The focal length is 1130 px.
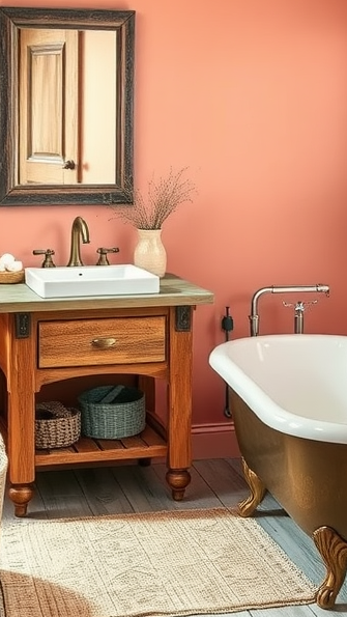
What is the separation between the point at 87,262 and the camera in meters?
4.53

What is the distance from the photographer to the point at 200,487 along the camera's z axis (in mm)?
4381

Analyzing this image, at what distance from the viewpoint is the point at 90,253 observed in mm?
4536

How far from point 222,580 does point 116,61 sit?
2077 millimetres

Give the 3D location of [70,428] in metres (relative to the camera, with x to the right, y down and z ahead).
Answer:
(-0.38, 0.44, 4.19)

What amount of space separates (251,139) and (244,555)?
1.79 meters

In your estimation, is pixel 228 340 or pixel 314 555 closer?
pixel 314 555

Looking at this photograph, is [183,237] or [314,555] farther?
[183,237]

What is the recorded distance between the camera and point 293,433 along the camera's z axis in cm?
315

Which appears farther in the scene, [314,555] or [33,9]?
[33,9]

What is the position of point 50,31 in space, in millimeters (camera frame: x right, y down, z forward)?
(-472, -1059, 4351)

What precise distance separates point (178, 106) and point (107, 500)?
5.19 feet

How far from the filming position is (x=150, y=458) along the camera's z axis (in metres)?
4.64

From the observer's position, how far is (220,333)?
15.5 ft

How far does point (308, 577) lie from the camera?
3.46 m

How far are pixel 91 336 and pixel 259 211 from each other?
1.07m

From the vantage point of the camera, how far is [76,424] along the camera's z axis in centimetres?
422

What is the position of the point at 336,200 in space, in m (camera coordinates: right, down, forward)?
(0.68, -0.45, 4.78)

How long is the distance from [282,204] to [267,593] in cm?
189

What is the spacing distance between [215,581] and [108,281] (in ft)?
3.79

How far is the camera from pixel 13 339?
12.8 ft
